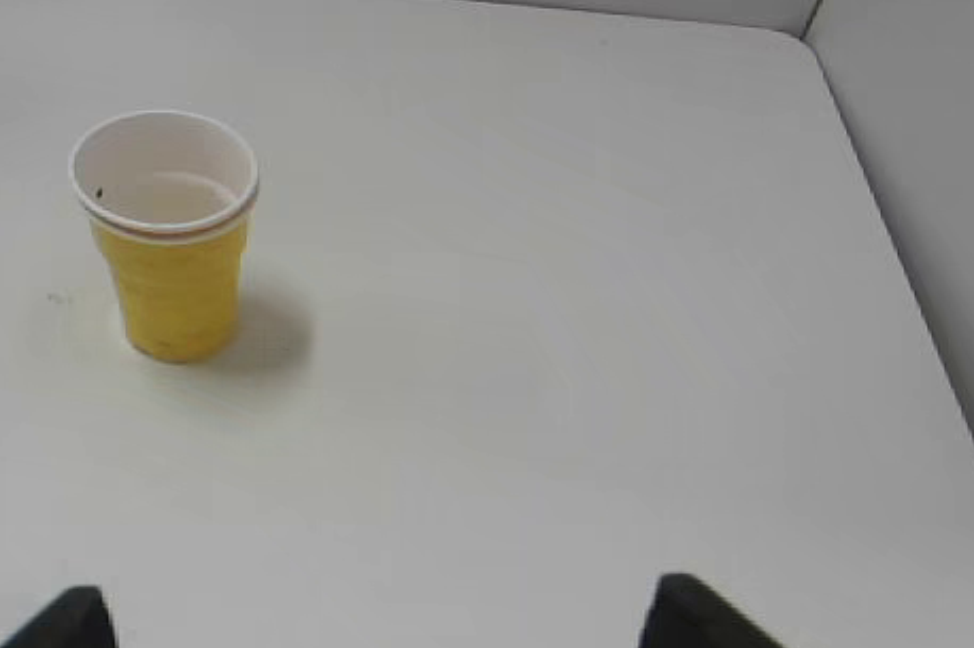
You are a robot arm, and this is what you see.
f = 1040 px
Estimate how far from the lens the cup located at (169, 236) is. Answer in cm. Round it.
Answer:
38cm.
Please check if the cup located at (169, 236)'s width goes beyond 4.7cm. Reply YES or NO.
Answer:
YES.
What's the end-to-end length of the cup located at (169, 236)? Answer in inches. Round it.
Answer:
4in.
